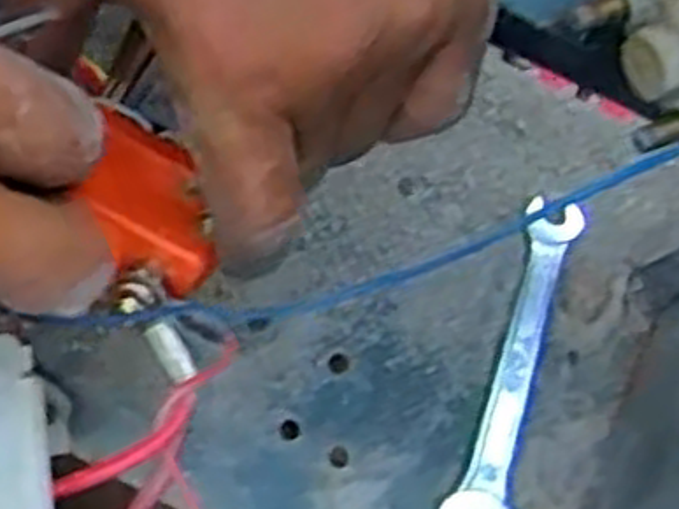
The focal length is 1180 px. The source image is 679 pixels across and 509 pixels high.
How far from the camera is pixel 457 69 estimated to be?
0.281 meters

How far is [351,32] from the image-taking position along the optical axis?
10.08 inches

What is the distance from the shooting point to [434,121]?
29.5 centimetres

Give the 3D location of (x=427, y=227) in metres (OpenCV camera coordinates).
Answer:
(0.029, -0.010, 0.414)

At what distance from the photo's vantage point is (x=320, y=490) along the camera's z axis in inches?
15.32

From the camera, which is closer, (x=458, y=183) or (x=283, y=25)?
(x=283, y=25)

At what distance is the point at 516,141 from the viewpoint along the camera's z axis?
0.423m

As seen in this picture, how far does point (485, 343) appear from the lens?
406 mm

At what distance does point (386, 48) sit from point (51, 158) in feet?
0.264

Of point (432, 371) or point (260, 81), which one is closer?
point (260, 81)

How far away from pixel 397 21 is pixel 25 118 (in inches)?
3.46

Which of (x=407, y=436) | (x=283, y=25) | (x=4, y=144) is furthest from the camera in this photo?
(x=407, y=436)

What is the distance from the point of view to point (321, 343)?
0.401 m

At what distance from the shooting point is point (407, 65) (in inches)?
10.75

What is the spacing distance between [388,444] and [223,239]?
14.0 centimetres

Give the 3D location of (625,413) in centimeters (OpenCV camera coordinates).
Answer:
(9.2, 5.0, 40.2)

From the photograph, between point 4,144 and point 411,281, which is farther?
point 411,281

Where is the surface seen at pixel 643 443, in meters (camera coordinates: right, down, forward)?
(0.092, 0.057, 0.381)

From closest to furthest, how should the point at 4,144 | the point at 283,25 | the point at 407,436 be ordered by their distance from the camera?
the point at 4,144
the point at 283,25
the point at 407,436

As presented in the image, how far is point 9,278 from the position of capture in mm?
219

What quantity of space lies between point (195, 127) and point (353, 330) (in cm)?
15.9

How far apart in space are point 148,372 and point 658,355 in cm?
16.7
